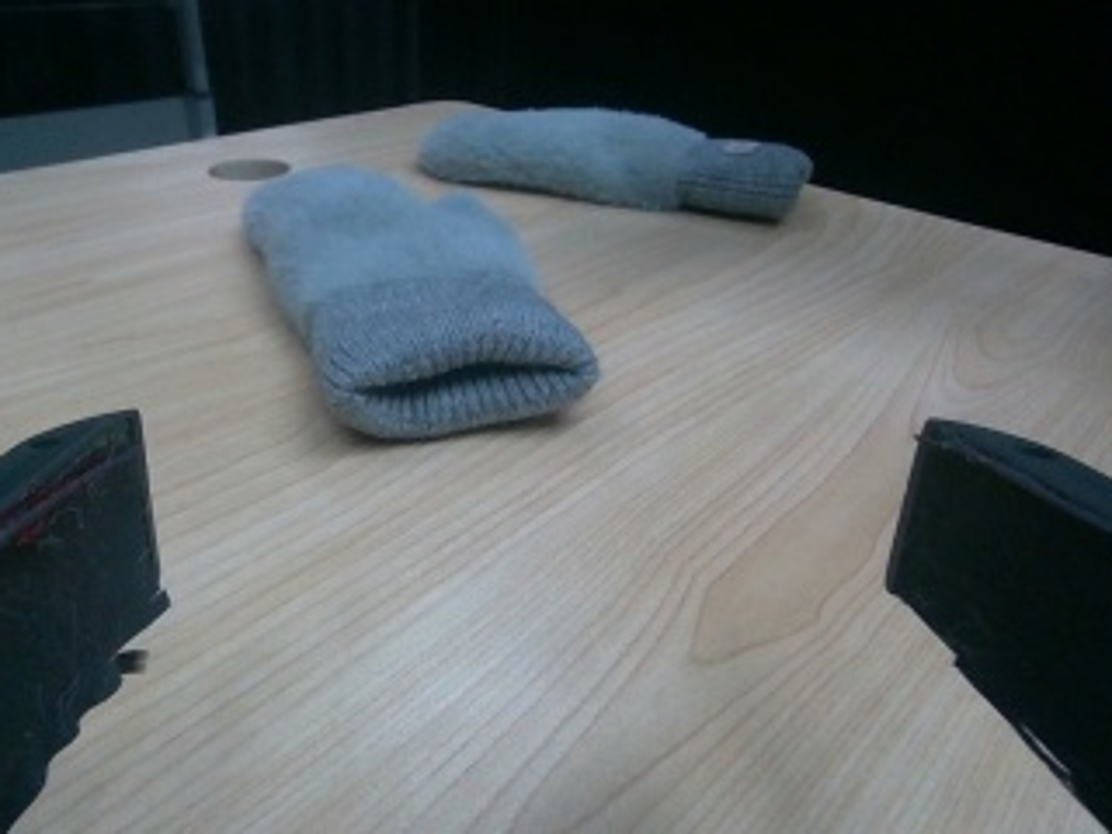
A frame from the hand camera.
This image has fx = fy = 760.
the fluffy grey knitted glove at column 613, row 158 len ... 210 mm.
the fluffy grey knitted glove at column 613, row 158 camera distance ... 417 mm.
